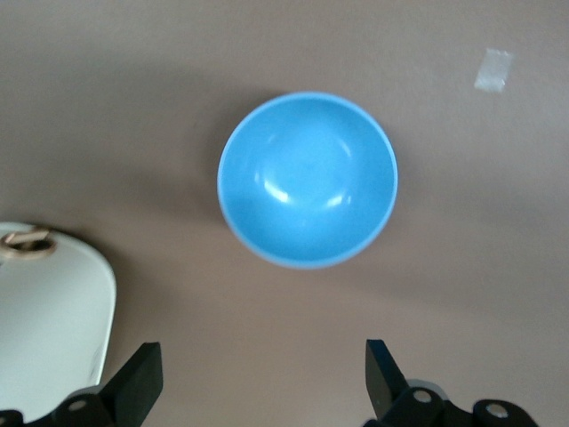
Report the blue bowl seen at (307, 173)'s offset above or below the gripper's aim line in the gripper's own frame. Report lengths in inches. A rough figure will do.
Answer: Up by 3 in
Where along the depth axis is the blue bowl seen at (307, 173), counting from the camera, in inches? A rough figure will do.
Answer: 12 in
so is the blue bowl seen at (307, 173) left of the tool tip or what
Yes or no?
Answer: No
